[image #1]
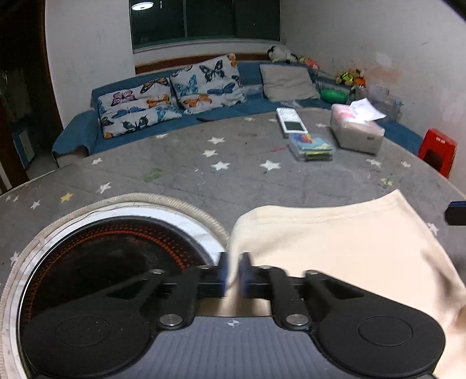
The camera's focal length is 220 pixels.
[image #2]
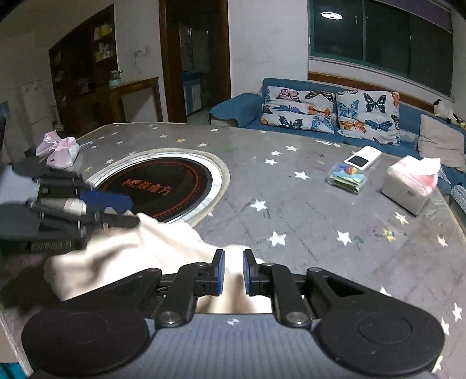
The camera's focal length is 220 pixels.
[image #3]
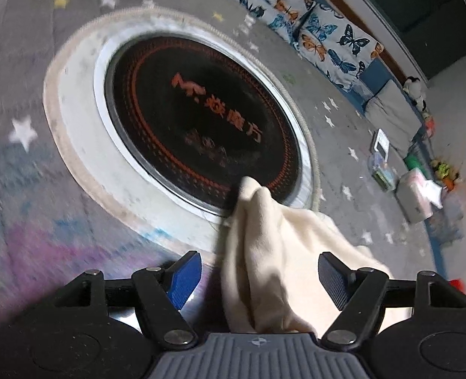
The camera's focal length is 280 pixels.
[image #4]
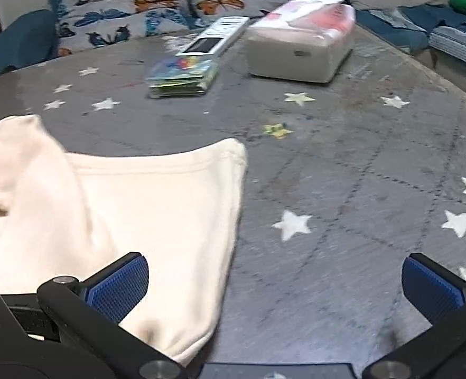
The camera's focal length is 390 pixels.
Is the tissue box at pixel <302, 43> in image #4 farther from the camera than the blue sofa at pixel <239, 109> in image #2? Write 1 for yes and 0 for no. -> 0
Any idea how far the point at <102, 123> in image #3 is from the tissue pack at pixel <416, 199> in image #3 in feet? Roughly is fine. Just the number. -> 2
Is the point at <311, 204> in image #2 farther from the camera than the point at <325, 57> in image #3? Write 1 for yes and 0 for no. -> 0
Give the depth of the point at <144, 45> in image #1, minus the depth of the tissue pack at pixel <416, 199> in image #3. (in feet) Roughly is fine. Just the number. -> 4
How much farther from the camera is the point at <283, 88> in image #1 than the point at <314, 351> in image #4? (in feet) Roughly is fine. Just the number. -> 6
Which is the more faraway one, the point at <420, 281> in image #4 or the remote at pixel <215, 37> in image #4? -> remote at pixel <215, 37> in image #4
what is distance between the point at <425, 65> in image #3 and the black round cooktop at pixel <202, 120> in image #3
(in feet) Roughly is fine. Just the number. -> 11
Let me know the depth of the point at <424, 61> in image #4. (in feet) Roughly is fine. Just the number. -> 5
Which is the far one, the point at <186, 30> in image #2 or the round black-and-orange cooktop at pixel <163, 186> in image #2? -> point at <186, 30> in image #2
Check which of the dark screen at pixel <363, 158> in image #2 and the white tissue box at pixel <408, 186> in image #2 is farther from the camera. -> dark screen
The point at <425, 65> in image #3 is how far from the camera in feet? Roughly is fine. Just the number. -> 8
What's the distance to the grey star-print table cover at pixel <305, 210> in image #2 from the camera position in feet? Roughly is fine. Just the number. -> 1
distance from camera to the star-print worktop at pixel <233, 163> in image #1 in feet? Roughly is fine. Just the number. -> 1
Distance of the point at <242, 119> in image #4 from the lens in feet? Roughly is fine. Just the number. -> 1
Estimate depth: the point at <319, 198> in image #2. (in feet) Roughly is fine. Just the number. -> 1
